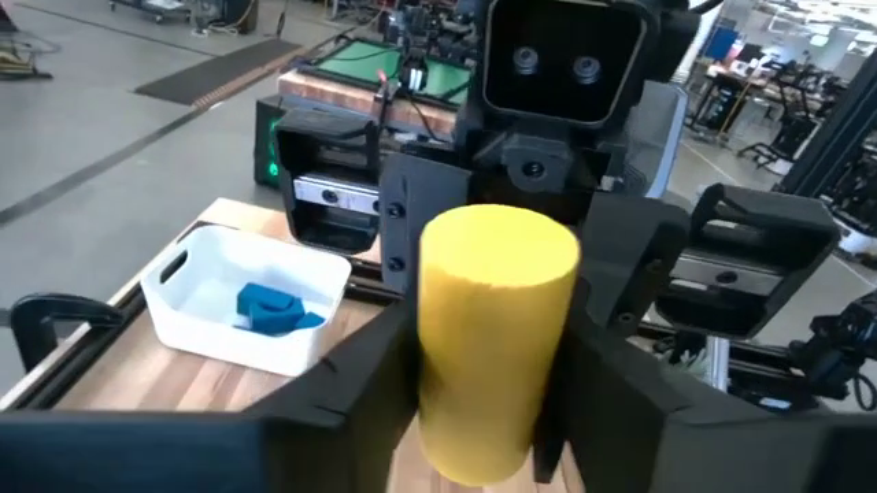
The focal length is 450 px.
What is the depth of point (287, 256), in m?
0.569
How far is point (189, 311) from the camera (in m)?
0.533
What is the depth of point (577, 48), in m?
0.134
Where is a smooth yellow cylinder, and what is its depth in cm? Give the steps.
Position in the image: (498, 252)
Edges: (421, 343), (555, 347)
Size in the image = sqrt((555 - 421)^2 + (347 - 343)^2) = 134 px
Physical size: about 2.5 cm
Depth = focal length * physical size / size in the image = 450 * 2.5 / 134 = 8.4 cm
